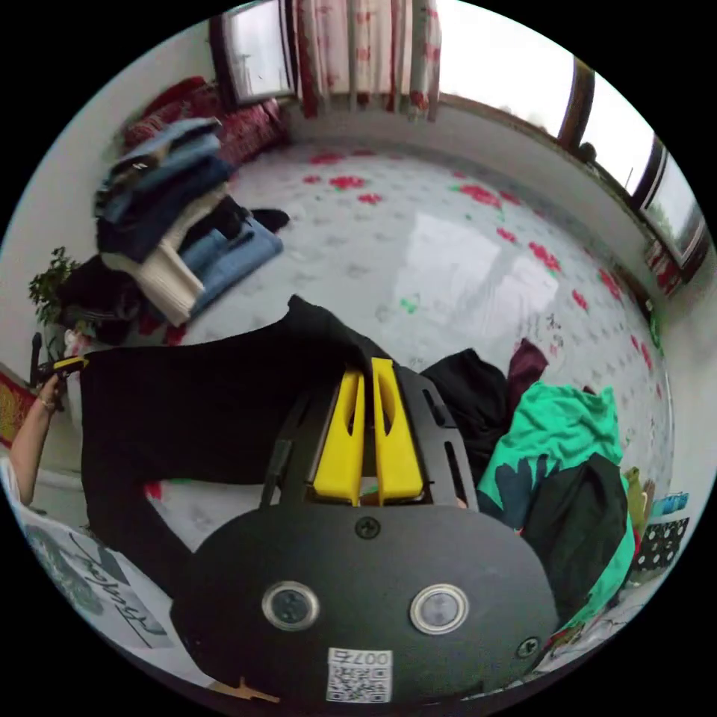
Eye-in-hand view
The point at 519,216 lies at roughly 632 millimeters from the camera.
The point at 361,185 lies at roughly 650 millimeters from the camera.
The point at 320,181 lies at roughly 677 millimeters from the camera.
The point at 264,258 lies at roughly 472 millimeters from the camera.
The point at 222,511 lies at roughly 278 millimeters from the camera.
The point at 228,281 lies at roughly 430 millimeters from the camera.
